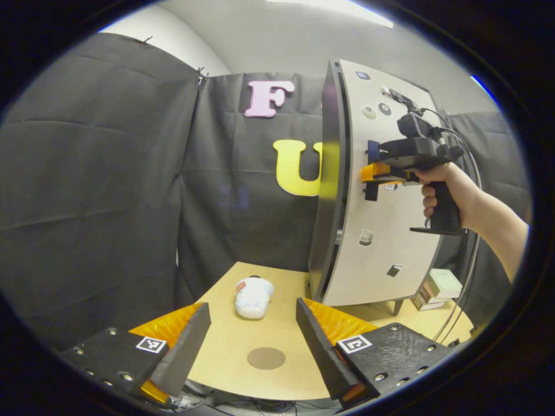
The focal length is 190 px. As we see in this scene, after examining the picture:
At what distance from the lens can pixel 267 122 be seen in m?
0.909

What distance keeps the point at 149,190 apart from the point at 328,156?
78.5 cm

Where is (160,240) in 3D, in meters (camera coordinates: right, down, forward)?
(-0.577, 0.185, 0.771)

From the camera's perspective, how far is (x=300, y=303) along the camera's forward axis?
137 mm

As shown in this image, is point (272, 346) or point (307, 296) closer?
point (272, 346)

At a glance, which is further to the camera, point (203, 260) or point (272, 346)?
point (203, 260)

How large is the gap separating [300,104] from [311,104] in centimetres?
6.7

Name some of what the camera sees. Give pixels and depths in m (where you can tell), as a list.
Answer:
- white cabinet door (393, 242)
- light wooden table (231, 346): 0.358 m
- round brown coaster (266, 358)

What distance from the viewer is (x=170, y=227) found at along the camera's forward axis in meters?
0.836

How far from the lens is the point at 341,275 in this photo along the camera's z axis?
1.444ft

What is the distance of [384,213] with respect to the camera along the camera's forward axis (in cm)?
41.7

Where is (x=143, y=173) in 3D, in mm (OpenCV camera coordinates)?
(-607, -190, 667)

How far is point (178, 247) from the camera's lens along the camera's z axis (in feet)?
3.094

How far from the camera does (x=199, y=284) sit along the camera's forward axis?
0.980m

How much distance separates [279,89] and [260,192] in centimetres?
72.6

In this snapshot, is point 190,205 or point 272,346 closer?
point 272,346

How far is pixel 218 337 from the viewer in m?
0.391

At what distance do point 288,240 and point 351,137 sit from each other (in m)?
0.663
